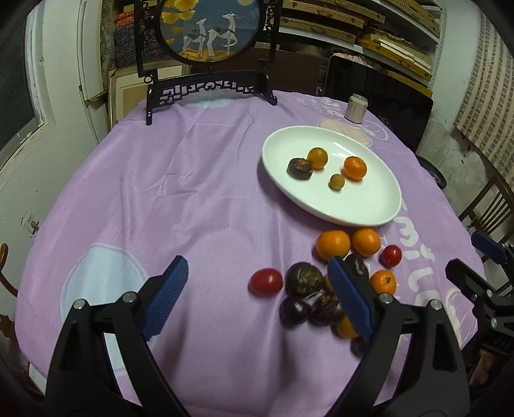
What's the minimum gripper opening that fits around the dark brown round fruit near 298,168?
About 3.9 cm.
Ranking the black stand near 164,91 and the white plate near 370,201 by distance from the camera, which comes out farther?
The black stand.
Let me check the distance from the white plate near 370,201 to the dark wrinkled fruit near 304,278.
About 19.6 cm.
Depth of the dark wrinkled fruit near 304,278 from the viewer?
About 18.2 cm.
